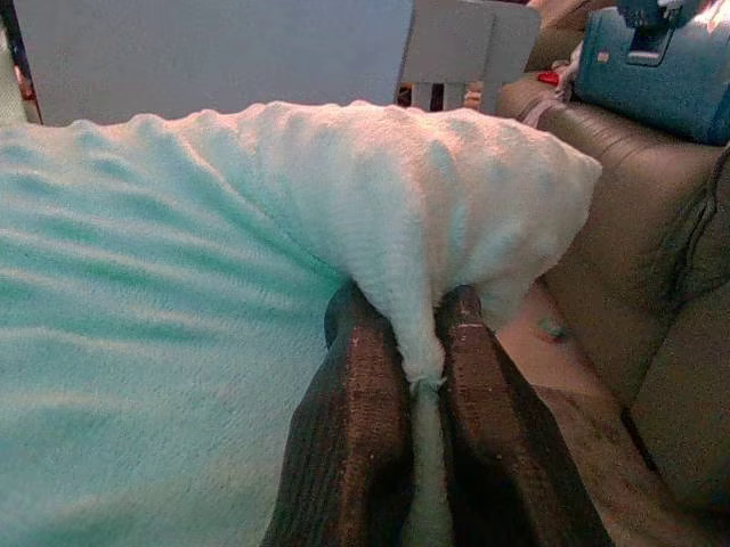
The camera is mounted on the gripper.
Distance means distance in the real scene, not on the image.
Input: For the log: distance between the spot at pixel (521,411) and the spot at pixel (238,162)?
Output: It comes to 0.097 metres.
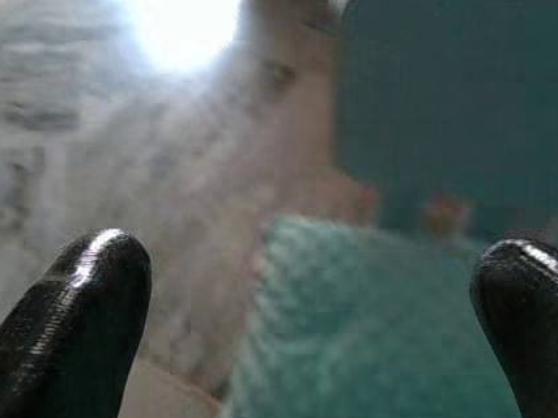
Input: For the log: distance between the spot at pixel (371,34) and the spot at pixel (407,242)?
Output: It comes to 0.183 metres.
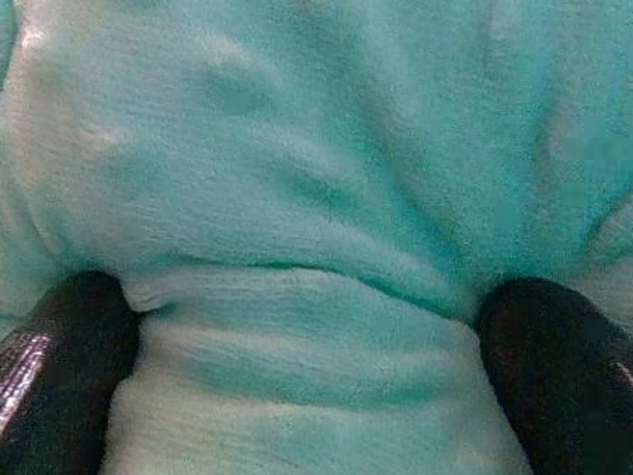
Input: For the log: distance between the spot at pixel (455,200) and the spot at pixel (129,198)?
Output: It comes to 0.049 metres.
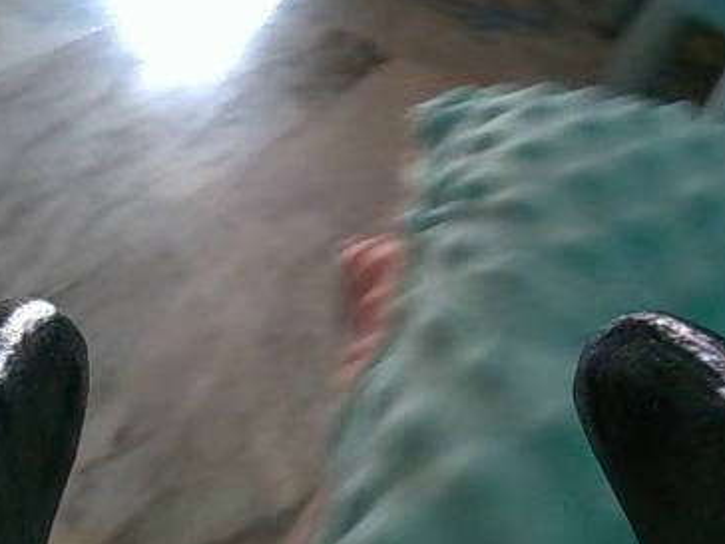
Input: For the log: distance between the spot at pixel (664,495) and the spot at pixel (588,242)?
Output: It comes to 0.111 metres.
